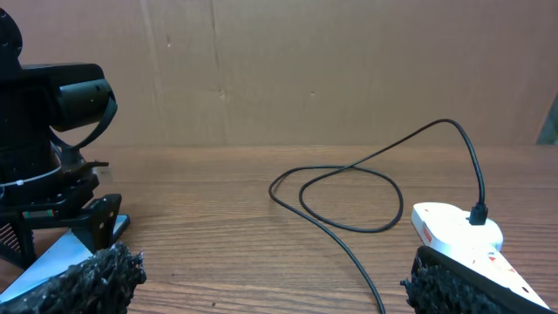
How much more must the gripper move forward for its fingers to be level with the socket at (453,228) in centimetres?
16.2 cm
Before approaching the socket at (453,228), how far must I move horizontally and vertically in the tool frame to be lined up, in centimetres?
18.2 cm right, then 11.7 cm down
